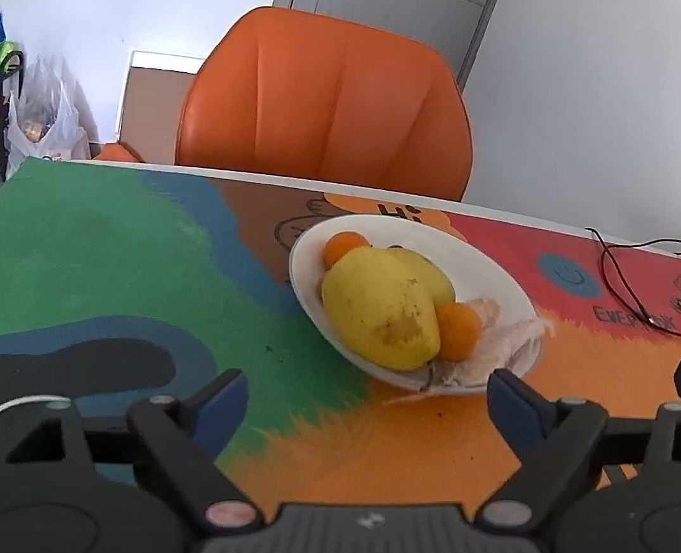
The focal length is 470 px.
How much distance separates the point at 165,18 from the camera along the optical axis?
4.967 ft

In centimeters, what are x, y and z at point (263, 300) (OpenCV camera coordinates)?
(-5.9, 1.8, 35.7)

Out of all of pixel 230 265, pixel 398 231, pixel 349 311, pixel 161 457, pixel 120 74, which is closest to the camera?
pixel 161 457

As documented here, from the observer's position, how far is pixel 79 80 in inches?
61.92

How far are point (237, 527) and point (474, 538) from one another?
33 millimetres

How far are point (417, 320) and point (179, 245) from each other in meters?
0.221

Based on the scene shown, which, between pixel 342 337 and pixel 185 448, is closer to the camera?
pixel 185 448

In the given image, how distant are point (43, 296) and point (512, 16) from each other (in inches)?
73.33

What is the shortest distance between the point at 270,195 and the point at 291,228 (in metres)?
0.063

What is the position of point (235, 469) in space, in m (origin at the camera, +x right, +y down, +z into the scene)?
(-0.058, 0.106, 0.240)

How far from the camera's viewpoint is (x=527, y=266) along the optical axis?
1.692 feet

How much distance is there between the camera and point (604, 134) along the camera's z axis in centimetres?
112.4

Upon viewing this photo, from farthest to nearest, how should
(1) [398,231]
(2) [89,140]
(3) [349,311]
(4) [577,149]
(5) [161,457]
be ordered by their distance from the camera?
(2) [89,140] → (4) [577,149] → (1) [398,231] → (3) [349,311] → (5) [161,457]

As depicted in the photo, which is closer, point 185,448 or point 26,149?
point 185,448

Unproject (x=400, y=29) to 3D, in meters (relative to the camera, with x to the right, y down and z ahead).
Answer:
(0.232, -1.007, 1.722)

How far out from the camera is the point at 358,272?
27.0 centimetres

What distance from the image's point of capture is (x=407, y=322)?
0.859 ft

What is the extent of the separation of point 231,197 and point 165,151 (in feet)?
4.628

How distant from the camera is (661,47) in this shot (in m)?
0.901

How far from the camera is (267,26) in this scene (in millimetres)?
664

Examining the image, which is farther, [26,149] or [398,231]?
[26,149]

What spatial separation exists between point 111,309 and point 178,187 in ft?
0.615

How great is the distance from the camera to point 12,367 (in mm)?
239
